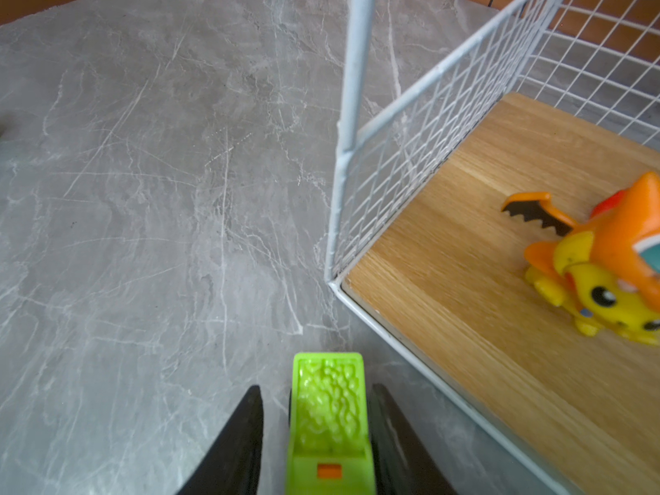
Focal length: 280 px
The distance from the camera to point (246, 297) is 5.5 inches.
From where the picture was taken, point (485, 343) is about 4.7 inches away.
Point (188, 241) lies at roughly 6.0 inches from the camera.
